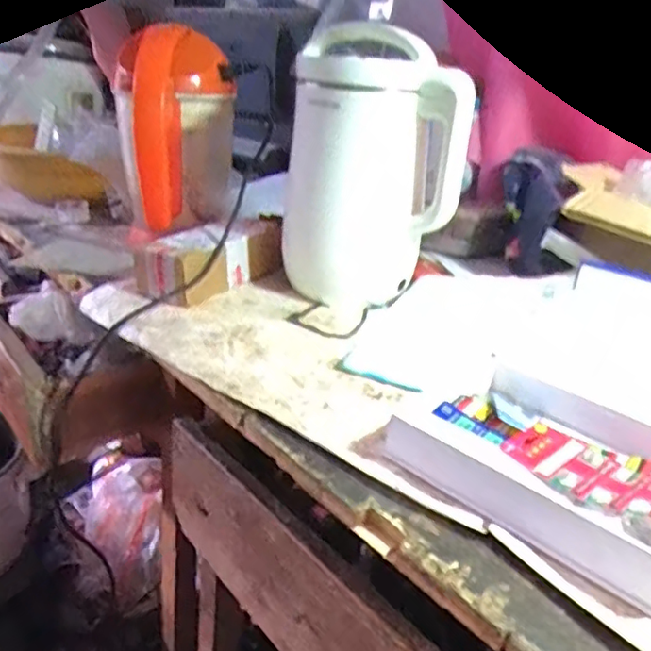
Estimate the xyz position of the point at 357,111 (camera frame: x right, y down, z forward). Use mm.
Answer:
(34, -232, 664)

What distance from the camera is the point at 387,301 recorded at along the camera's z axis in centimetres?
75.6

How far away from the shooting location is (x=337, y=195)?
717 mm

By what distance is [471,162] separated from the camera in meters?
0.958

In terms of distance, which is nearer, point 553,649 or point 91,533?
point 553,649

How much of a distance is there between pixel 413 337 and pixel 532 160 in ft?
1.060

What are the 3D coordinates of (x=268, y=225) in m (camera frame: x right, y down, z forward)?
(-0.077, -0.135, 0.823)

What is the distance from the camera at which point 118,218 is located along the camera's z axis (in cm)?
107.4

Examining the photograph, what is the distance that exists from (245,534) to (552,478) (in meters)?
0.266

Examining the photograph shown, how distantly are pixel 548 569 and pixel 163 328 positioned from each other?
0.435 meters

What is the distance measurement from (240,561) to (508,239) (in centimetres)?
58.1

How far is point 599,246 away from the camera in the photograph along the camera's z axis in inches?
28.08

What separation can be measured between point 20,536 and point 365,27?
0.927 m

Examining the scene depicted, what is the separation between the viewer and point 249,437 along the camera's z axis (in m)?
0.501

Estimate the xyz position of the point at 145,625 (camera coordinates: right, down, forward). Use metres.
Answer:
(-0.321, 0.536, 1.093)

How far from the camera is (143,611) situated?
3.574 ft

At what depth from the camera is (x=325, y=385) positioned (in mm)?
559

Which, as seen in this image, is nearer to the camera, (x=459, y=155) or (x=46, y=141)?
(x=459, y=155)

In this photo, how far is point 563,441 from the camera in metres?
0.459

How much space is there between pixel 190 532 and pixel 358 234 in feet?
1.266

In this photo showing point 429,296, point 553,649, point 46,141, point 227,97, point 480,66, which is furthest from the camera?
point 46,141

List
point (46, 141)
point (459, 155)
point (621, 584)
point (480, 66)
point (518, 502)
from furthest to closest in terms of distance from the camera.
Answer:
point (46, 141) → point (480, 66) → point (459, 155) → point (518, 502) → point (621, 584)

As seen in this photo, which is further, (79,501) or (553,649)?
(79,501)
